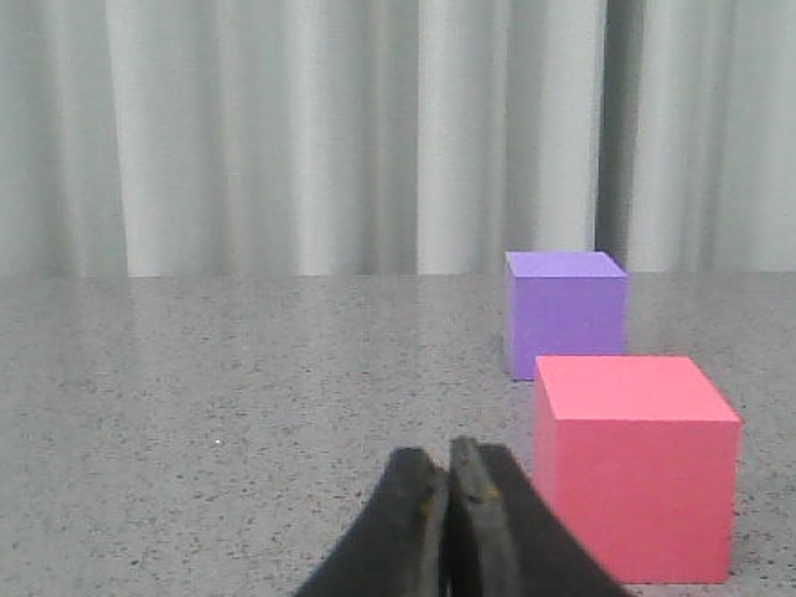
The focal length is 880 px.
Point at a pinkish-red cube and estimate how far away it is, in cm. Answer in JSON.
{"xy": [635, 464], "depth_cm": 29.0}
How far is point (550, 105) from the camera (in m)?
0.70
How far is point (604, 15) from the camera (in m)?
0.68
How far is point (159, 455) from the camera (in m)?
0.40
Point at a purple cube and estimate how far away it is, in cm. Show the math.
Location: (566, 313)
Edges: (507, 316), (624, 316)
Span in pixels = 624 - 507 = 117 px
Physical span ≈ 6.3 cm
Depth = focal length * physical span / span in pixels = 880 * 6.3 / 117 = 47.4 cm
